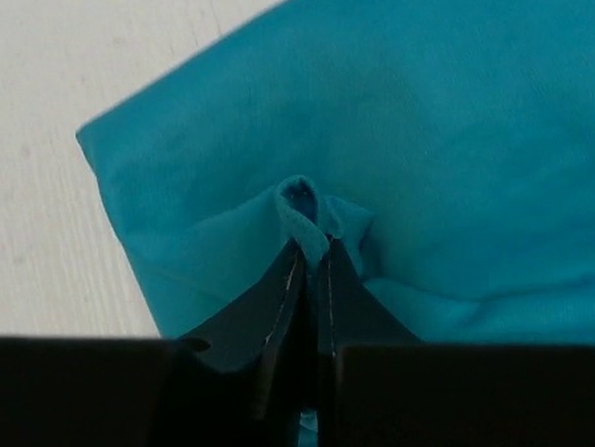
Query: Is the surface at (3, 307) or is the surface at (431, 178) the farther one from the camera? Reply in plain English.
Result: Comparing how far the surface at (3, 307) and the surface at (431, 178) are from the camera, the farther is the surface at (3, 307).
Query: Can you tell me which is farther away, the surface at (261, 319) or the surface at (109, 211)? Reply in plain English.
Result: Depth comparison of the surface at (261, 319) and the surface at (109, 211): the farther is the surface at (109, 211).
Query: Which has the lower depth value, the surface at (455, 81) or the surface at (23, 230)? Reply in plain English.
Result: The surface at (455, 81) and the surface at (23, 230) differ in depth, and the closer of them is the surface at (455, 81).
